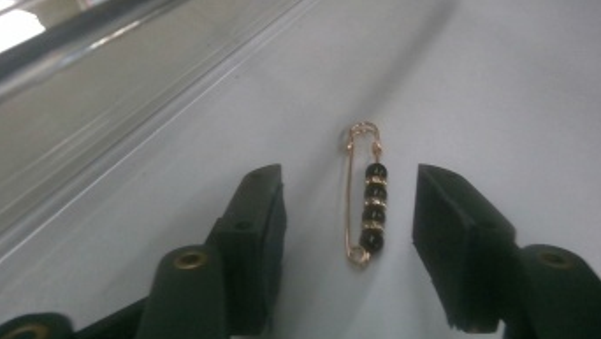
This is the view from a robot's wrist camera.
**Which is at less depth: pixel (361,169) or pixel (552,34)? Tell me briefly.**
Closer: pixel (361,169)

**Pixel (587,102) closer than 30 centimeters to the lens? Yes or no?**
yes

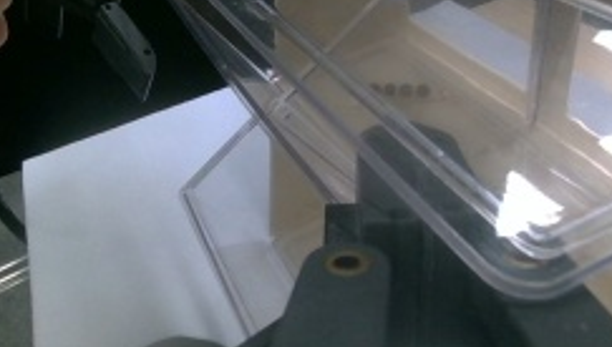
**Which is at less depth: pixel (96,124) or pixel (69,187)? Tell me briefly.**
Closer: pixel (69,187)

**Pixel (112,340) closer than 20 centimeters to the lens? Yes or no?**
no

